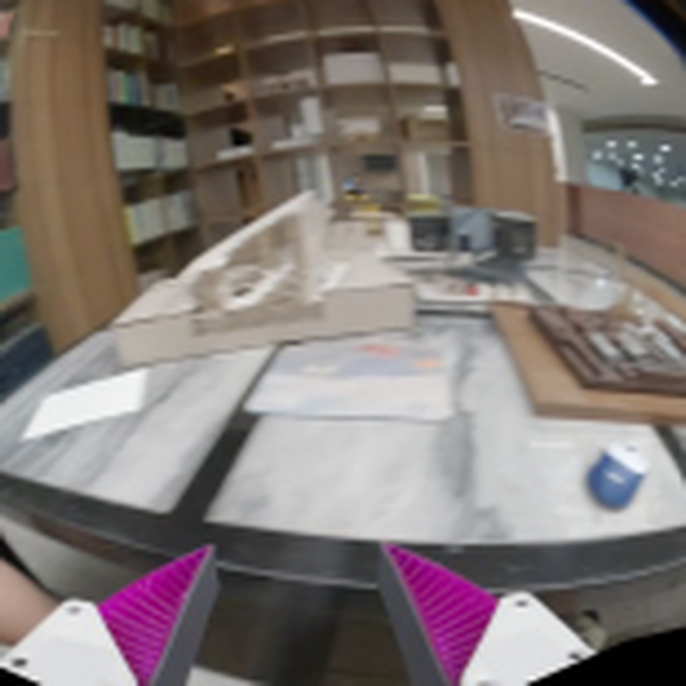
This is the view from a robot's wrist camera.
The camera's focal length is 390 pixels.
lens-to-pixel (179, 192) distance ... 2633 mm
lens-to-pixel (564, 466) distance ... 350 mm
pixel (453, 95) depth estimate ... 2679 mm
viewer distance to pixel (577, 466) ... 346 mm
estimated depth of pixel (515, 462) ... 364 mm
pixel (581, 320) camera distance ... 633 mm
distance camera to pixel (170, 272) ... 2547 mm
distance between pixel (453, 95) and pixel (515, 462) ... 3343 mm
